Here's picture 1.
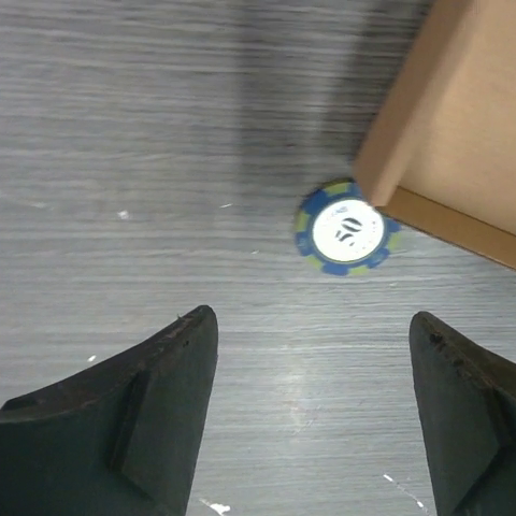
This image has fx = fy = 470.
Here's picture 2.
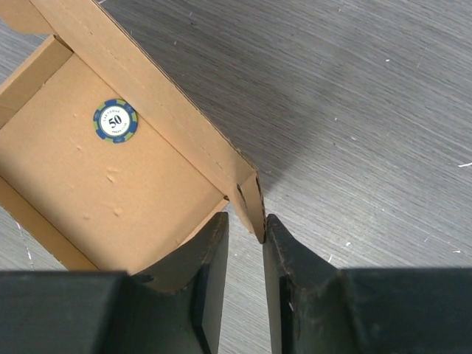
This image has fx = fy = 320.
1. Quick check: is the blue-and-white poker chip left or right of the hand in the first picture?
Right
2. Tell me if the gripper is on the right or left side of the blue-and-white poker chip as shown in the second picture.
Right
